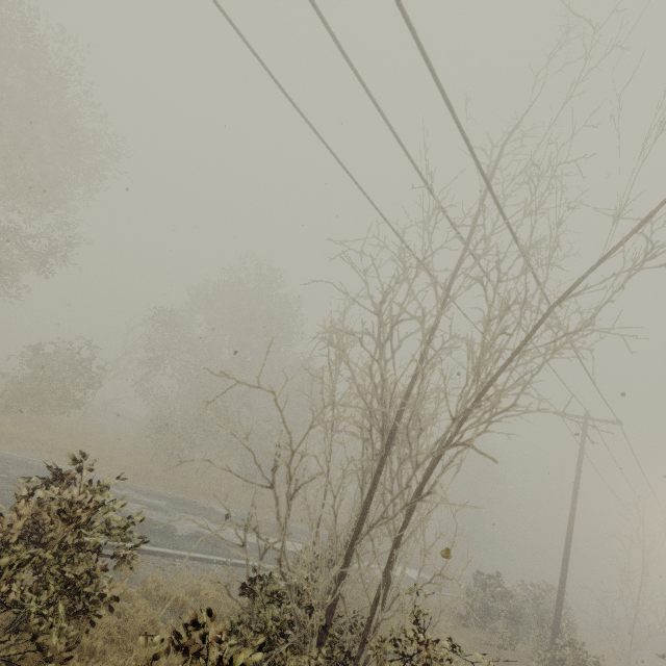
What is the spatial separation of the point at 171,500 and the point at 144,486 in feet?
7.37

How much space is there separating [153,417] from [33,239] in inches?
532

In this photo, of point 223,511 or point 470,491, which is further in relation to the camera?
point 470,491

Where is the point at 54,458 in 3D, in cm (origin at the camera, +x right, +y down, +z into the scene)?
(-1357, 611, 1623)

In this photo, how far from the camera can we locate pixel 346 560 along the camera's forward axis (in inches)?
258

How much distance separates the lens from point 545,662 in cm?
1370

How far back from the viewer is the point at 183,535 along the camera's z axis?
13.0 m

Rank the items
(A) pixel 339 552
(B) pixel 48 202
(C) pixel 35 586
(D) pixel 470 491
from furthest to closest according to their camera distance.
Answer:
(D) pixel 470 491, (B) pixel 48 202, (A) pixel 339 552, (C) pixel 35 586

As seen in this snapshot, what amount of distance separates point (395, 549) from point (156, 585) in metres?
7.15

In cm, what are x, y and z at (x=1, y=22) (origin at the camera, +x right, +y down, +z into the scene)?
(-1411, -1322, 1417)

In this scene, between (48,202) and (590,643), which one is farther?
(590,643)

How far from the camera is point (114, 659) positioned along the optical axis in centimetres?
622

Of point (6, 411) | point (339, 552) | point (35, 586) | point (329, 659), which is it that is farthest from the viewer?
point (6, 411)

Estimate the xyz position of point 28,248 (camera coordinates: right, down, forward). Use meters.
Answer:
(-14.94, -4.16, 16.34)

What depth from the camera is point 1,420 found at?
18562 millimetres

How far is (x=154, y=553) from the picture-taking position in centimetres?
1097

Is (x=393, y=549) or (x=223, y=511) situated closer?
(x=393, y=549)

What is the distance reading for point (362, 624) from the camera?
7918 millimetres

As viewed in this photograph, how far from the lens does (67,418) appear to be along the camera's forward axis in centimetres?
2566

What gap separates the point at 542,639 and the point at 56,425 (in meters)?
30.0
